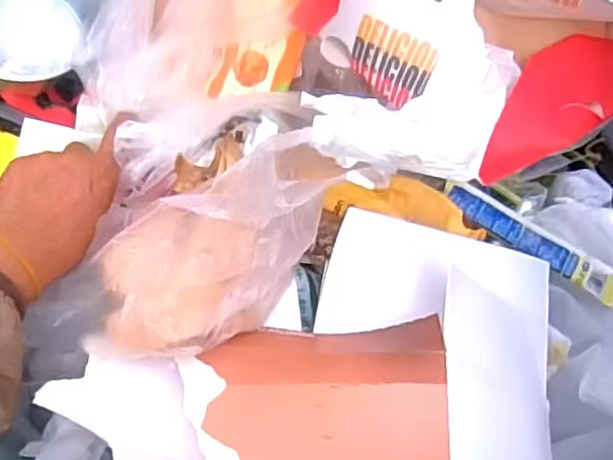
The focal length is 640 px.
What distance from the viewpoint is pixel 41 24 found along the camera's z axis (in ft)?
1.678

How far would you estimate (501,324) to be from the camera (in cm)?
42.2

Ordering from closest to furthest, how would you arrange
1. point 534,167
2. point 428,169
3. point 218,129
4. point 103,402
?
point 103,402 < point 428,169 < point 218,129 < point 534,167

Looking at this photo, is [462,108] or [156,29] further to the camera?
[156,29]

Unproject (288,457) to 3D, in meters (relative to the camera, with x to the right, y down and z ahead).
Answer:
(-0.010, 0.115, 0.328)

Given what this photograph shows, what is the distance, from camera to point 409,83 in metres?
0.388

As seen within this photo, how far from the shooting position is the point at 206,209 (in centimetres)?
34.9

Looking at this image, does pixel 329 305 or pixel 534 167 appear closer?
pixel 329 305

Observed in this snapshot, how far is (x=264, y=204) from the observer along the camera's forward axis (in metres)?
0.344

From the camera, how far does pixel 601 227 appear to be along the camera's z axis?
0.497 metres

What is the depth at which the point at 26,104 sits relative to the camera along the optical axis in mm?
498

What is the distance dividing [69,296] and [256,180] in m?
0.143

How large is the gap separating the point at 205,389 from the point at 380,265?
14.3 cm

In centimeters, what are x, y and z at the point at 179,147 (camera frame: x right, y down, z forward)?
(-8.6, -5.6, 42.6)

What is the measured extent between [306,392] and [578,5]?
24.0 cm

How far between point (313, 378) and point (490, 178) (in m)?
0.159

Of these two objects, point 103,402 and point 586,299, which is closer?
point 103,402

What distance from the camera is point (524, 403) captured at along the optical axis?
0.411 meters

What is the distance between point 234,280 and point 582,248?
0.278m

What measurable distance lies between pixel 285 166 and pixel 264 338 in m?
0.113

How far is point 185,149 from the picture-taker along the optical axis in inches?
16.88

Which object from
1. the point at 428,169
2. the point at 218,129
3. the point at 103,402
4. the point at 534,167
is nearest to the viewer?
the point at 103,402

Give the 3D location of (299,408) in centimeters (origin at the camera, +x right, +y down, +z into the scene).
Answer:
(-0.4, 9.4, 34.2)
